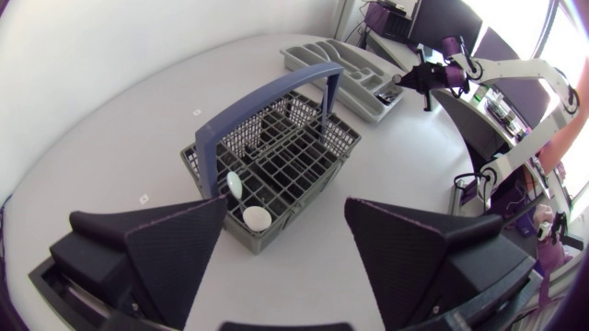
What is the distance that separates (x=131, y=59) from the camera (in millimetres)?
443

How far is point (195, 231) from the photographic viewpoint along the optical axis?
0.235ft

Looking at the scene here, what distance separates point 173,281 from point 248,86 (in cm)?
53.3

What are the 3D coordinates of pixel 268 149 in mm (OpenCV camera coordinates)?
(-22, -1, 261)

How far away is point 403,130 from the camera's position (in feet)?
1.735

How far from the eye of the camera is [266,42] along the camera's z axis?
0.741 m

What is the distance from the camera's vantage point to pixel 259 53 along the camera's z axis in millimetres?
670

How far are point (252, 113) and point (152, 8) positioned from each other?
0.552m

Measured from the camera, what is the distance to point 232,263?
27.3 cm

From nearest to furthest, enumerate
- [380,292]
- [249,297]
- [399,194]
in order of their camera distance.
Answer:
1. [380,292]
2. [249,297]
3. [399,194]

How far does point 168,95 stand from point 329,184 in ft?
1.500

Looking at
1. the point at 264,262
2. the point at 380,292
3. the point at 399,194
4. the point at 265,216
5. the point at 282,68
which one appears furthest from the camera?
the point at 282,68

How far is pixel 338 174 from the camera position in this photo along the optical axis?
0.402 metres

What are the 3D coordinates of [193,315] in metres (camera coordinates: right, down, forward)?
(-0.133, 0.240, 0.208)

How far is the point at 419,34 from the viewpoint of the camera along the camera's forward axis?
2.997ft

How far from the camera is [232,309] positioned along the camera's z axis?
0.227 m

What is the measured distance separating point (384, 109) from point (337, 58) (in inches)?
11.49

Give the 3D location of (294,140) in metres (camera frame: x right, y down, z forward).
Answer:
(0.012, -0.013, 0.278)

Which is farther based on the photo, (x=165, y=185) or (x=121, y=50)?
(x=121, y=50)

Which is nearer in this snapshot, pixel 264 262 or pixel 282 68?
pixel 264 262

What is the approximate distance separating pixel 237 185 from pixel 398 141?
0.459 meters

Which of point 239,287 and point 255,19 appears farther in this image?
point 255,19

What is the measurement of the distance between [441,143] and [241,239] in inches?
24.62
